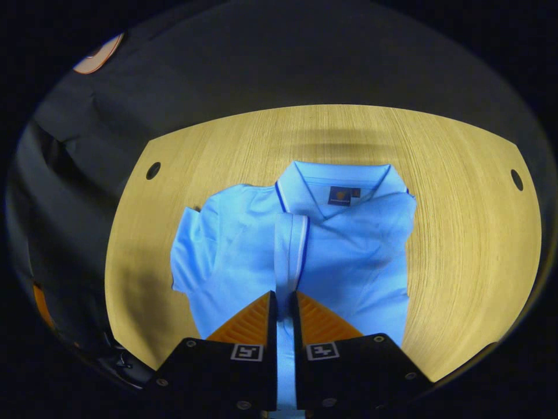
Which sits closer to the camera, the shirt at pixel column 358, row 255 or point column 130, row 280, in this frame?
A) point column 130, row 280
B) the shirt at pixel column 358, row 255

B

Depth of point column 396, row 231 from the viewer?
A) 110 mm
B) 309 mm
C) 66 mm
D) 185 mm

D

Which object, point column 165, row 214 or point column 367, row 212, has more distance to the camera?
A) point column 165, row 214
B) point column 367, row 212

A

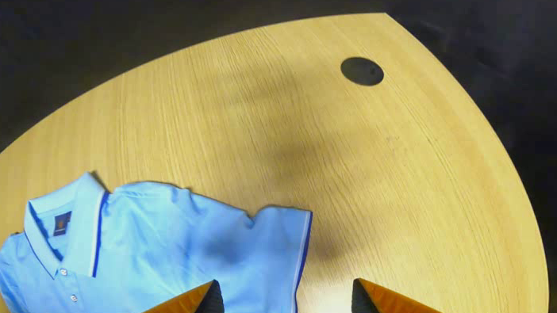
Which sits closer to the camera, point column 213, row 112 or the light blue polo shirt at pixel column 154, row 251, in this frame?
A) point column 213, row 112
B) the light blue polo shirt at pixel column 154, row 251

B

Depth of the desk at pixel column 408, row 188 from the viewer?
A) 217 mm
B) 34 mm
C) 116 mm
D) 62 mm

A

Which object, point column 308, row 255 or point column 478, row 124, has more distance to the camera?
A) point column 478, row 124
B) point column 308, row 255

A

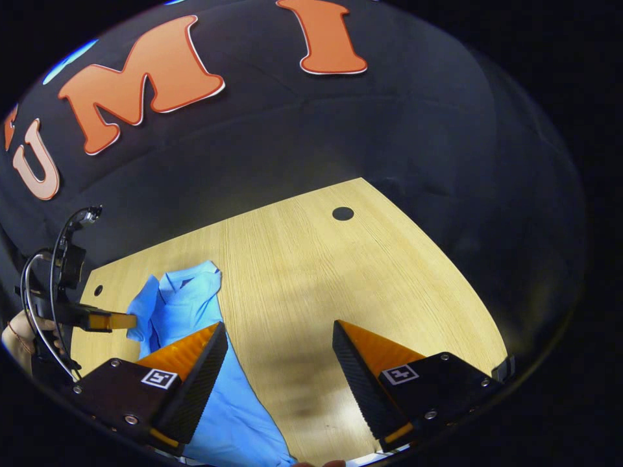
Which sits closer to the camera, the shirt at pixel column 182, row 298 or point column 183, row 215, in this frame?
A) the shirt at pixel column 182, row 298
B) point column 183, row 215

A

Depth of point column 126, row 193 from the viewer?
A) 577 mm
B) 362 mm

B

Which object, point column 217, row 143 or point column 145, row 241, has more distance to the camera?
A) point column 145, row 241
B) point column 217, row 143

A

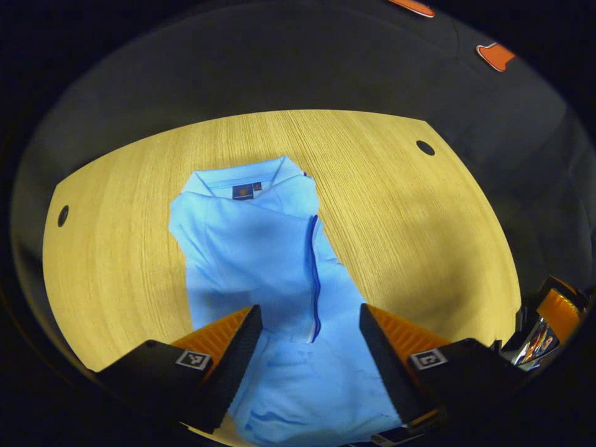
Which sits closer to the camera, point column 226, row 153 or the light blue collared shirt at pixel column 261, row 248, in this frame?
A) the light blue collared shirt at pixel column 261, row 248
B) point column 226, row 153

A

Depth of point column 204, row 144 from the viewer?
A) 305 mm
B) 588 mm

A

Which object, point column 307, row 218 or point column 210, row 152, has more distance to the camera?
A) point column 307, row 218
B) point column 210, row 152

B

